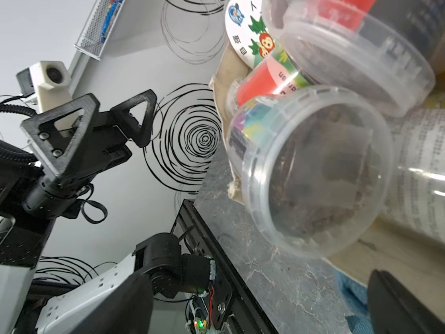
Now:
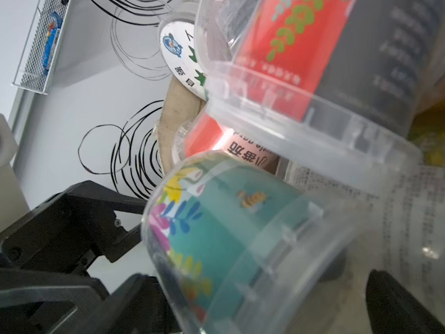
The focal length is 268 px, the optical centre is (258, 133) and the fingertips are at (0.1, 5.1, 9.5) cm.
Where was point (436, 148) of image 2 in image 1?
out of view
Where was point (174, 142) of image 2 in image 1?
[228, 93]
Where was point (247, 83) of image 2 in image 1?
[319, 9]
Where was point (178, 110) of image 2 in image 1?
[230, 71]
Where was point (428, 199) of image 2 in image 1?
[439, 130]
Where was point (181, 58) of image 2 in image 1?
[241, 27]
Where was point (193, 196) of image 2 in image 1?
[259, 103]
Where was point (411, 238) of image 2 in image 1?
[422, 160]
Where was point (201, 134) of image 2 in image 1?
[255, 85]
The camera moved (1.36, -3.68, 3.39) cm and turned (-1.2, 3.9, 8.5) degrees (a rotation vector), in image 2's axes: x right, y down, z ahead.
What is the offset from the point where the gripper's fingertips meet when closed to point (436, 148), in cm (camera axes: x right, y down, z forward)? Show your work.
In image 1: out of view, so can't triangulate
Depth ≈ 10.2 cm
Right of the camera = (x - centre x) * depth / focal length = (436 - 258) * 10.2 / 268 = 6.8 cm
Down from the camera = (y - centre y) * depth / focal length = (148 - 133) * 10.2 / 268 = 0.6 cm
From the fingertips = (right, down, depth) - fingertips = (6.8, 0.6, 10.2) - (0.1, 5.1, 9.5) = (6.7, -4.5, 0.7) cm
If I closed now, would that point be between the fingertips? no
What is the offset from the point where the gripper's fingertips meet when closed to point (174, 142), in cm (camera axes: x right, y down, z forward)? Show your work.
In image 1: (228, 93)
Lens distortion: small, but non-square pixels can throw off triangulation
Depth ≈ 18.5 cm
Right of the camera = (x - centre x) * depth / focal length = (174 - 258) * 18.5 / 268 = -5.8 cm
Down from the camera = (y - centre y) * depth / focal length = (142 - 133) * 18.5 / 268 = 0.6 cm
From the fingertips = (right, down, depth) - fingertips = (-5.8, 0.6, 18.5) - (0.1, 5.1, 9.5) = (-5.9, -4.5, 9.0) cm
If I closed now, would that point be between the fingertips? no
